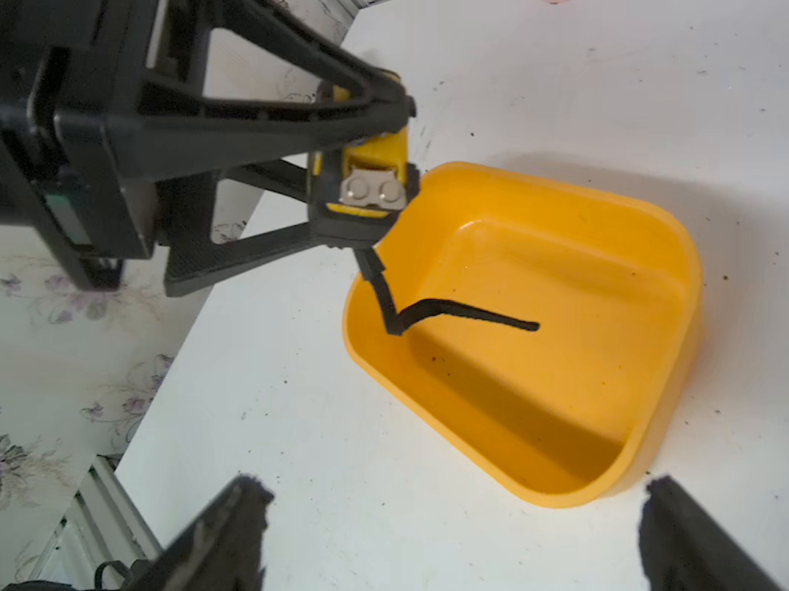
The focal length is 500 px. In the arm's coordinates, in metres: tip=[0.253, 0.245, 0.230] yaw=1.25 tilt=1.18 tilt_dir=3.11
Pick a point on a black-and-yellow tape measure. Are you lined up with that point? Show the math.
Black-and-yellow tape measure: at (370, 150)
Going straight down, the gripper lands at: (700, 569)
Error right in the picture ≈ -0.031 m
Error up in the picture ≈ 0.103 m
Picture right, in the arm's axes = (cos(yaw), sin(yaw)) = (cos(1.25), sin(1.25)) = (0.315, 0.949)
Picture up, in the arm's axes = (-sin(yaw), cos(yaw)) = (-0.949, 0.315)
Move = error right * picture right + error up * picture up = -0.031 * (0.315, 0.949) + 0.103 * (-0.949, 0.315) = (-0.108, 0.003) m
Target = tip + move = (0.253, 0.245) + (-0.108, 0.003) = (0.145, 0.248) m
Length of the move = sqrt((-0.108)^2 + 0.003^2) = 0.108 m
Lined up (within 0.02 m)? 0.108 >= 0.02, so no
